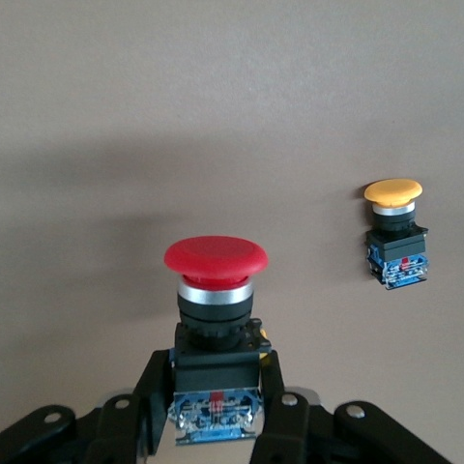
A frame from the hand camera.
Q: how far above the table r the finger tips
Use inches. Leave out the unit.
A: 5
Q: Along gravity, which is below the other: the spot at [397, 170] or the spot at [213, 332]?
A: spot at [397, 170]
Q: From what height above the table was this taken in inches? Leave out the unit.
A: 11
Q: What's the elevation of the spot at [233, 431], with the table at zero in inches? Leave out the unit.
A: 6
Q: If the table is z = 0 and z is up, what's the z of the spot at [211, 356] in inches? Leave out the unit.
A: 6
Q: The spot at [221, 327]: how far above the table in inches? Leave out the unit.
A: 6
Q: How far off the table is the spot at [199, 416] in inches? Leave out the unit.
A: 6
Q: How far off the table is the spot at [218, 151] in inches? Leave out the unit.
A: 0
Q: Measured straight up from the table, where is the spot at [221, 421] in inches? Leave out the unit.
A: 6
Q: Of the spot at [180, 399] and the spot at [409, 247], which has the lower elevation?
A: spot at [409, 247]
